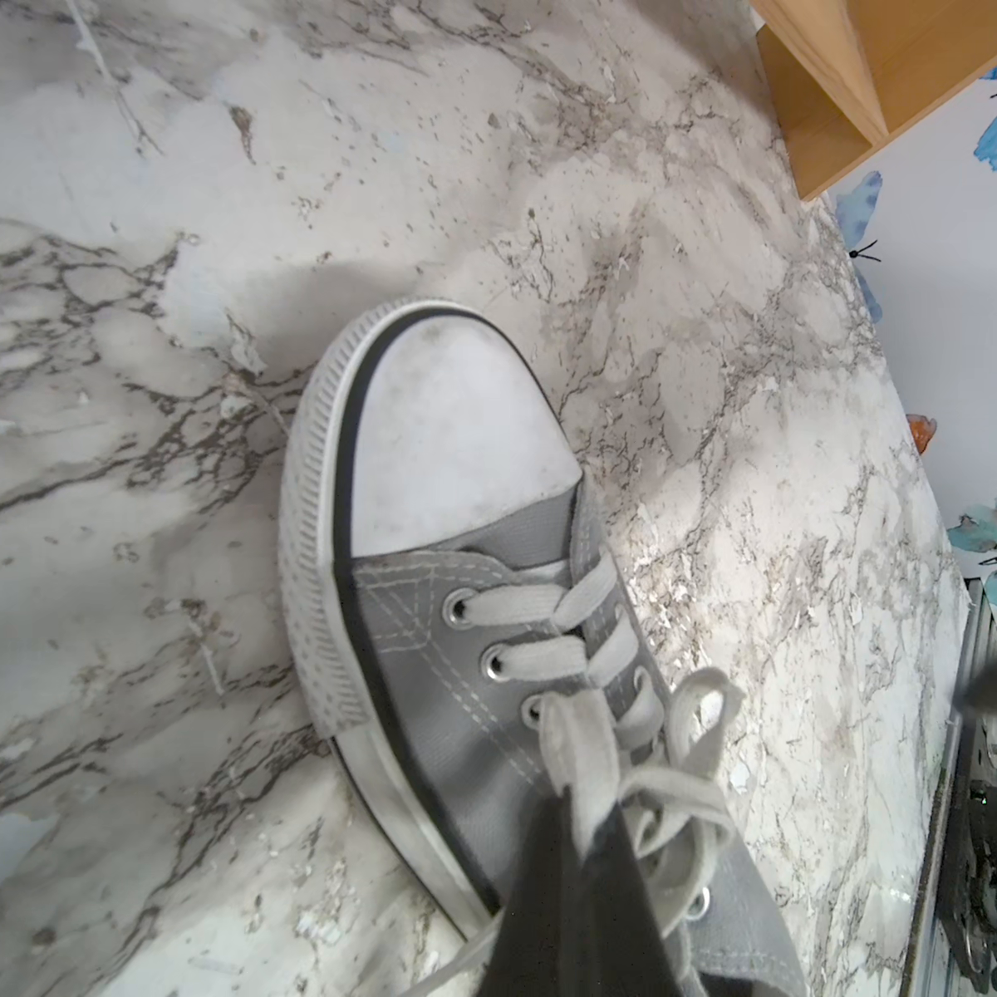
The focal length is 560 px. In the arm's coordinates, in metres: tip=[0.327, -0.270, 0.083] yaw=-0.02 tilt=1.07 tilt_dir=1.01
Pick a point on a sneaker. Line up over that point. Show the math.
Sneaker: pixel (488, 694)
Going straight down, the gripper lands at: (438, 806)
Error right in the image ≈ 0.008 m
Error up in the image ≈ 0.022 m
Image right, in the arm's axes = (cos(yaw), sin(yaw)) = (cos(-0.02), sin(-0.02)) = (1.000, -0.020)
Image up, in the arm's axes = (-sin(yaw), cos(yaw)) = (0.020, 1.000)
Move = error right × image right + error up × image up = 0.008 × (1.000, -0.020) + 0.022 × (0.020, 1.000) = (0.008, 0.022) m
Target = tip + move = (0.327, -0.270) + (0.008, 0.022) = (0.335, -0.248) m
Distance to move = √(0.008² + 0.022²) = 0.023 m
Lined up to begin with (within 0.02 m)? 0.023 ≥ 0.02, so no
